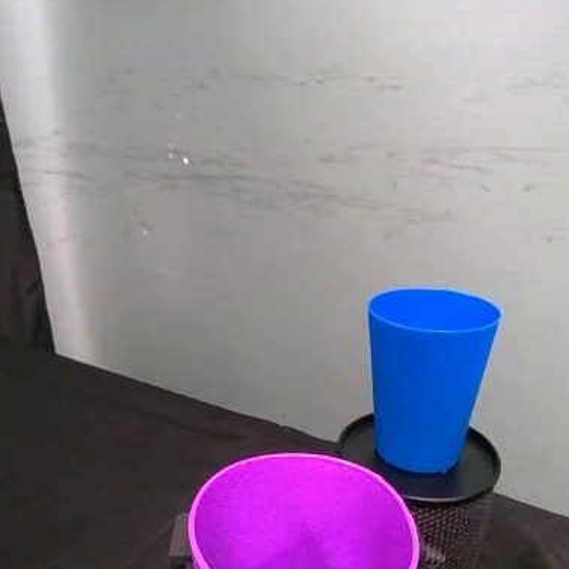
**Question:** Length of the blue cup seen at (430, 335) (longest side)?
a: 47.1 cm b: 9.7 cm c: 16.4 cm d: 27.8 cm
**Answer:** b

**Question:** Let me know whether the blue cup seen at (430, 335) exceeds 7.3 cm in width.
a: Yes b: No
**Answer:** b

